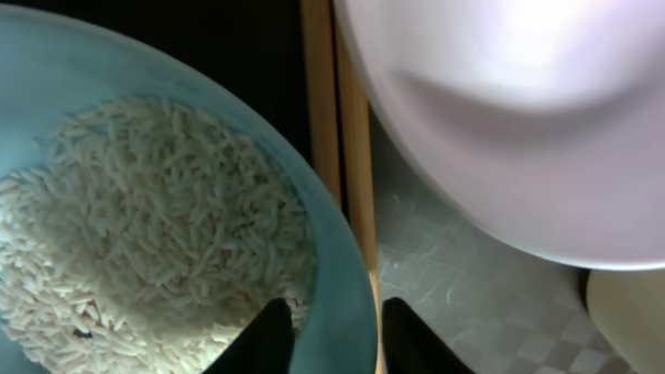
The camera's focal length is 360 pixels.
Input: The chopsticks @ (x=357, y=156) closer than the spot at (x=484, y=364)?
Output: yes
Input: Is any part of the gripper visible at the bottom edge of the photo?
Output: Yes, dark gripper tips are visible at the bottom edge.
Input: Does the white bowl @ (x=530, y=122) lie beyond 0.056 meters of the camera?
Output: yes
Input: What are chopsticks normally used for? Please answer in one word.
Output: Eating
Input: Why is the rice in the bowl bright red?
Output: The rice is white, not red.
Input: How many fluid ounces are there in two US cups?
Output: There are 16 US fluid ounces in two US cups.
